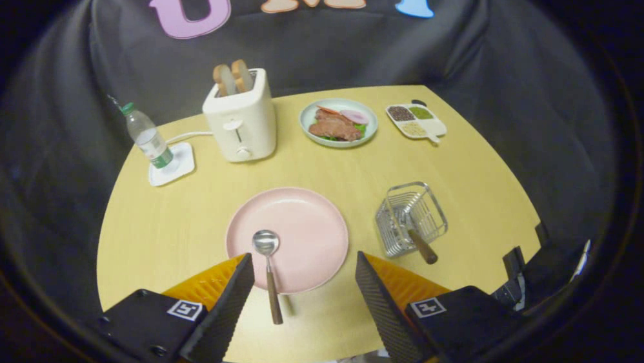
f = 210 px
So how far is the spoon at <268, 267> from the cream toaster at <241, 118>? [m]
0.299
Using depth, how far is the divided condiment dish at <416, 121> from the point at <393, 306>? [m]
0.599
Tell me whether the point at <159, 103> is closer to the camera than the pink plate at <311, 224>.
Nope.
Need depth of the fork at <420, 243> from the camera. [m]
0.220
whats closer to the camera the divided condiment dish at <416, 121> or the cream toaster at <241, 118>
cream toaster
